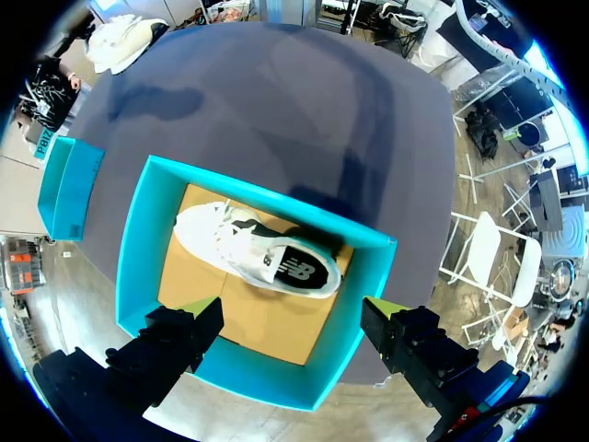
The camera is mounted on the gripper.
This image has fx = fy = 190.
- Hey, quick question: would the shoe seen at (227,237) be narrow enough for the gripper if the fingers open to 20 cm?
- Yes.
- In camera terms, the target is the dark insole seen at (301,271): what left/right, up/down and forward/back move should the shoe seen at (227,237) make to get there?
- Right 10.7 cm, then down 5.6 cm, then forward 3.5 cm.
